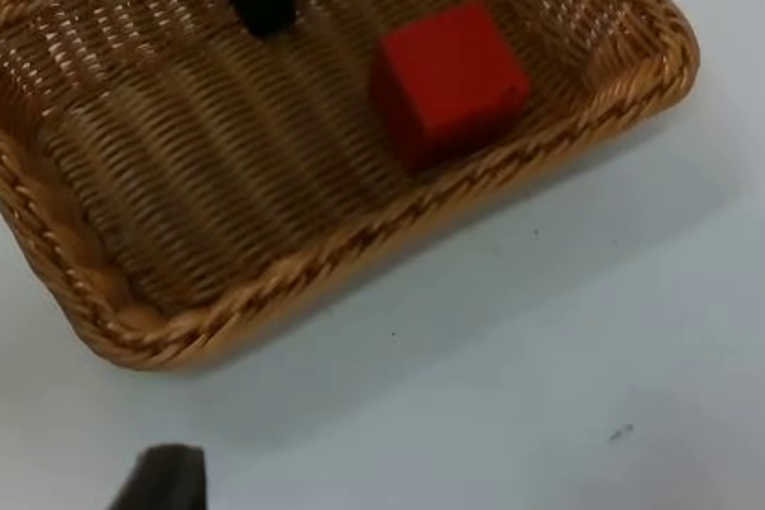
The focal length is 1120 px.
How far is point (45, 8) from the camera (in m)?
0.508
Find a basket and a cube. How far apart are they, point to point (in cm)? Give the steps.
Basket: pixel (126, 316), depth ~ 44.6 cm
Cube: pixel (448, 84), depth ~ 47.7 cm
Gap in the image plane ~ 16.4 cm
Depth gap = 47.7 - 44.6 = 3.1 cm
Straight-line distance = sqrt(gap in the image plane**2 + depth gap**2) = sqrt(16.4**2 + 3.1**2) = 16.7 cm
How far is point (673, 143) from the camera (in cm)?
54.1
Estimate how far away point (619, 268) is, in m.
0.507
